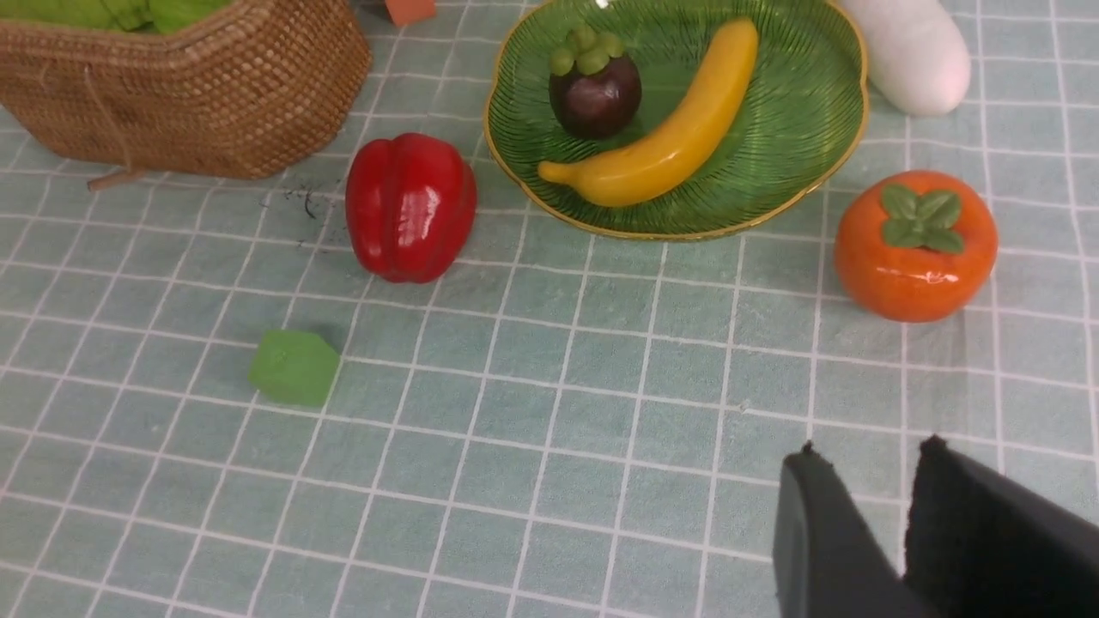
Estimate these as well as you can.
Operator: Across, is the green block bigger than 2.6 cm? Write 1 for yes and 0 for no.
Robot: 1
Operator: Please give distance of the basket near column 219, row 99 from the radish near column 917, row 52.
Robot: Best guess: 44.5 cm.
